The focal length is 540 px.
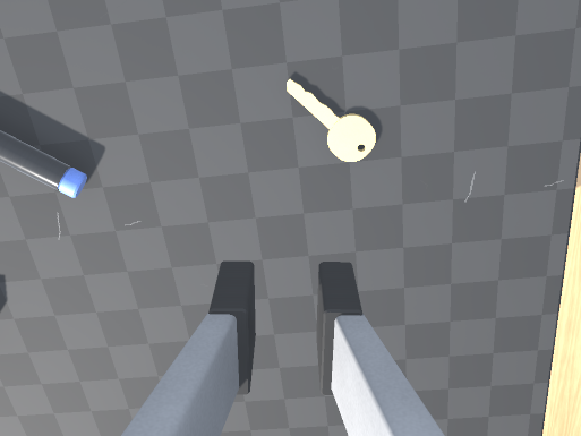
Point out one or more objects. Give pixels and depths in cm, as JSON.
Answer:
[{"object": "key", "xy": [340, 128], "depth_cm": 27.1}, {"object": "marker", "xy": [5, 148], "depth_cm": 27.0}]

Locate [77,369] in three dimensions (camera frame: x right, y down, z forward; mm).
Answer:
(-140, 100, 348)

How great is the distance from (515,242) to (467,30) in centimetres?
11.9

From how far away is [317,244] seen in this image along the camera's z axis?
303mm

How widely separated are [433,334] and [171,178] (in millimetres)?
182

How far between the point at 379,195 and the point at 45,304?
0.212 meters

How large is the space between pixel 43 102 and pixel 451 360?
27.8 centimetres

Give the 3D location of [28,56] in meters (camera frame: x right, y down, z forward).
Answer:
(-0.128, -0.079, 0.263)

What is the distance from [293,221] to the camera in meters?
0.298

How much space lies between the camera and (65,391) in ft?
1.170

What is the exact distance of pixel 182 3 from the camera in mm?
251

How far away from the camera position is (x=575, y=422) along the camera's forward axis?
1.551 m

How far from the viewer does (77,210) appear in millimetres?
298

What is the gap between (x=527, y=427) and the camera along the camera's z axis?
358 mm

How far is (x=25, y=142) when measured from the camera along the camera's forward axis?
0.282 m
